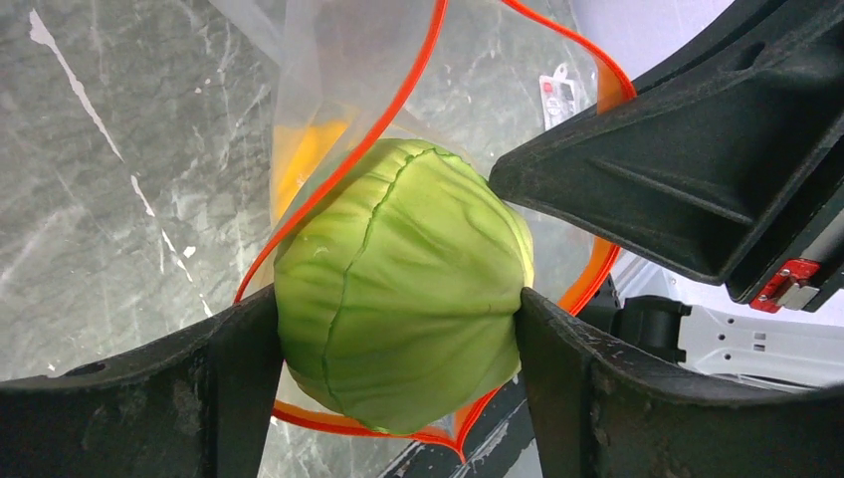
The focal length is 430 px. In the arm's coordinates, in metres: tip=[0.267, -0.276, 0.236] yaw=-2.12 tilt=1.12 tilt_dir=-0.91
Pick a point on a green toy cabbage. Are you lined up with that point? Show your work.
Green toy cabbage: at (405, 261)
Spot straight below the gripper: (403, 292)
Gap right in the image ≈ -0.021 m
Gap up in the image ≈ 0.008 m
Image right, in the arm's axes = (cos(yaw), sin(yaw)) = (cos(-2.12), sin(-2.12)) = (-0.522, -0.853)
Image up, in the arm's axes = (-sin(yaw), cos(yaw)) = (0.853, -0.522)
Move = gap right × image right + gap up × image up = -0.021 × (-0.522, -0.853) + 0.008 × (0.853, -0.522) = (0.018, 0.014) m
New position = tip + move = (0.267, -0.276) + (0.018, 0.014) = (0.285, -0.262) m
Length of the move = √(0.018² + 0.014²) = 0.023 m
Lined up (within 0.02 m)? 0.023 ≥ 0.02, so no
